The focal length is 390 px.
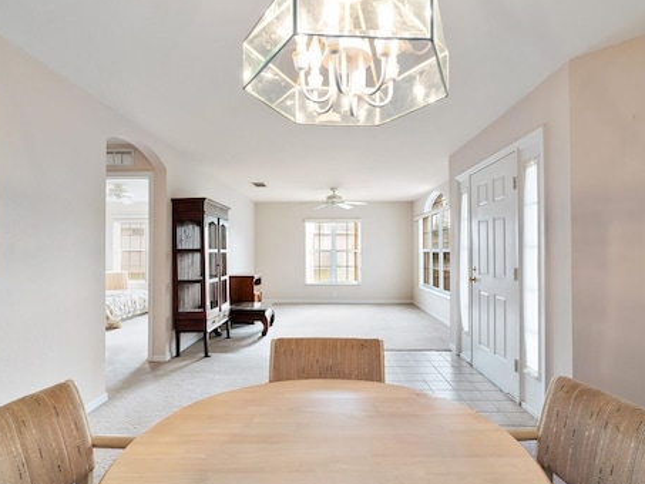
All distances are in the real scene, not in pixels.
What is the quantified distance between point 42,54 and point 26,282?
4.39 ft

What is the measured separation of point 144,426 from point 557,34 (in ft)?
11.3

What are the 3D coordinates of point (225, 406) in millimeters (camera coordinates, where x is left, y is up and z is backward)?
(307, -524, -1233)

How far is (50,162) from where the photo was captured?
2.50m

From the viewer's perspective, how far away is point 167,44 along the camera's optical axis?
7.15 feet

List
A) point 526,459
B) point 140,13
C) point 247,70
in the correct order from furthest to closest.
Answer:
point 140,13 > point 247,70 > point 526,459

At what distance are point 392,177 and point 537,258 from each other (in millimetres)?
3432

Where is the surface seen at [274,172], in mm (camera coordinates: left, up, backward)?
(691, 983, -5623)

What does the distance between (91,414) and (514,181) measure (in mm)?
3616

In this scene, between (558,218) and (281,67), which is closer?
(281,67)

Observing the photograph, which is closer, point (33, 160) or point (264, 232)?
point (33, 160)

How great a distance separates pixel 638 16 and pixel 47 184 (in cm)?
341

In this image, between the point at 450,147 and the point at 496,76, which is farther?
the point at 450,147

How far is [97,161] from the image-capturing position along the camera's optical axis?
9.83ft

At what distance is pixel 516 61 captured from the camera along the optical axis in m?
2.36

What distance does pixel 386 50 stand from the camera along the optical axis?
1.16 meters

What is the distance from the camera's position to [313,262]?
8.96 metres

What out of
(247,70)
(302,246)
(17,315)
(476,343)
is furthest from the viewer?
(302,246)

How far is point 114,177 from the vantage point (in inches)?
170

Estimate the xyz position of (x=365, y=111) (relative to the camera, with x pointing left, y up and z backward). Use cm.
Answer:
(-17, 50, -152)

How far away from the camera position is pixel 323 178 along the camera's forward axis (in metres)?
6.02

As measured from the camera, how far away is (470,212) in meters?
3.93

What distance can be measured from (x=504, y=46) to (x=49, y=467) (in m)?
2.69
